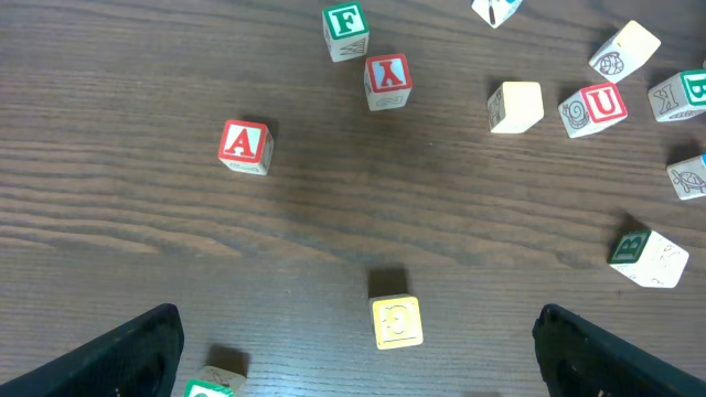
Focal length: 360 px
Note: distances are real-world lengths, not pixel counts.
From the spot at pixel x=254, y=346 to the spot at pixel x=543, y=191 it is 25.0 centimeters.
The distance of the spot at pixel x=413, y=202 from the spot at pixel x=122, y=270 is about 22.0 centimeters.
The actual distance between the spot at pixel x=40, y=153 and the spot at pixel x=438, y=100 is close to 31.5 centimeters.
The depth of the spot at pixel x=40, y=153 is 27.1 centimeters.
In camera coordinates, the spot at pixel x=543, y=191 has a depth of 28.6 centimeters.
